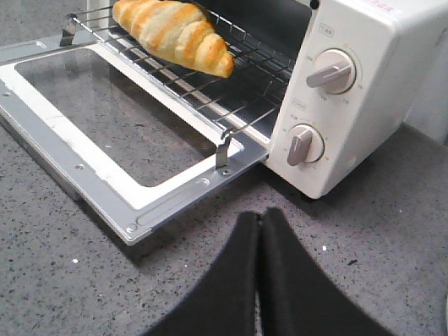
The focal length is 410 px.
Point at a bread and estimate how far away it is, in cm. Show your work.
Position in the image: (174, 31)
Endpoints: (165, 59), (184, 2)
Size in the image = √((184 − 165)² + (59 − 2)²) = 60 px
Physical size ≈ 6.4 cm
Distance from the camera = focal length × physical size / size in the image = 410 × 6.4 / 60 = 43.7 cm
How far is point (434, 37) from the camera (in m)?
0.396
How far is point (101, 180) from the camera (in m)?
0.334
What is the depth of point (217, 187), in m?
0.360
